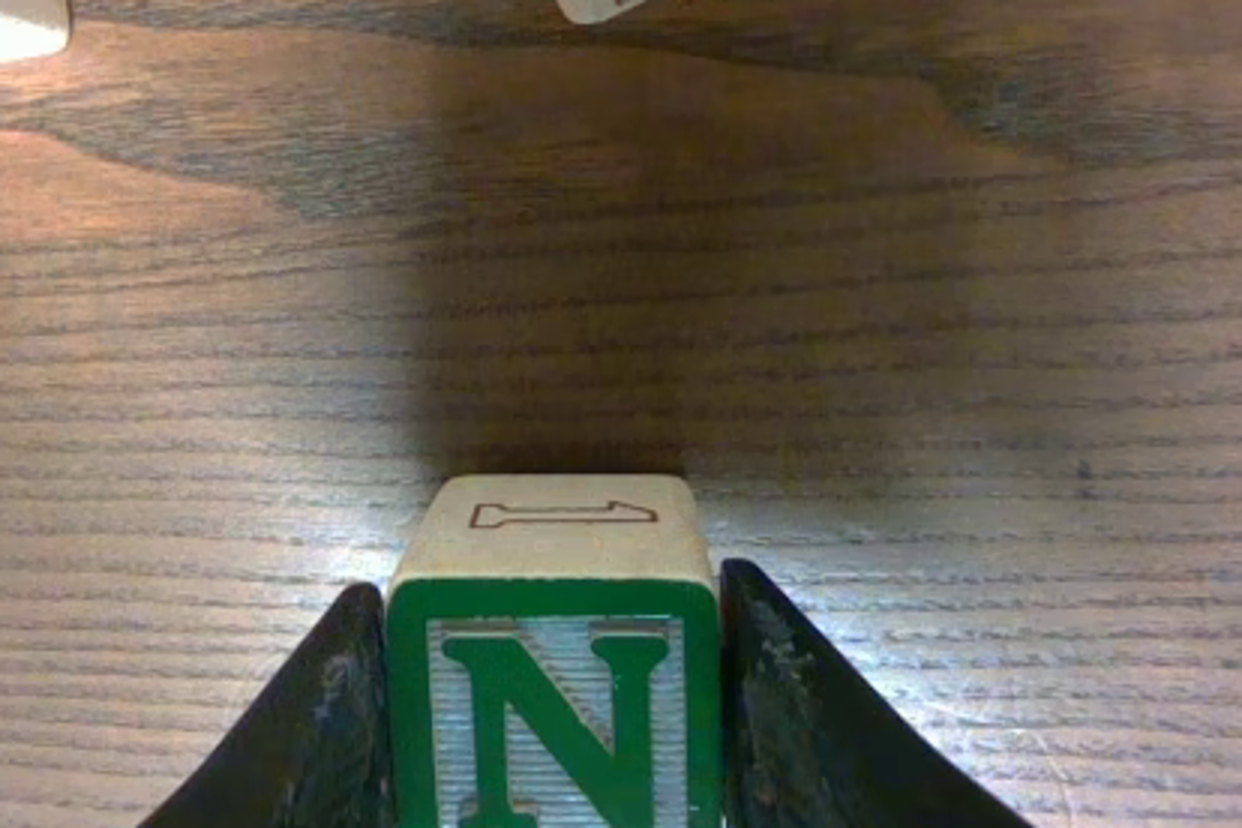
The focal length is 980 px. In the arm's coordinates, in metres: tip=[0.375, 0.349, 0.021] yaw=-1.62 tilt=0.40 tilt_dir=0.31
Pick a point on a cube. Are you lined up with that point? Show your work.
Cube: pixel (553, 592)
Going straight down, the gripper lands at: (524, 661)
Offset right in the image ≈ 0.004 m
Offset up in the image ≈ 0.010 m
Image right, in the arm's axes = (cos(yaw), sin(yaw)) = (cos(-1.62), sin(-1.62)) = (-0.049, -0.999)
Image up, in the arm's axes = (-sin(yaw), cos(yaw)) = (0.999, -0.049)
Move = offset right × image right + offset up × image up = 0.004 × (-0.049, -0.999) + 0.010 × (0.999, -0.049) = (0.010, -0.004) m
New position = tip + move = (0.375, 0.349) + (0.010, -0.004) = (0.385, 0.345) m
Length of the move = √(0.010² + (-0.004)²) = 0.011 m
Lined up (within 0.02 m)? 0.011 < 0.02, so yes
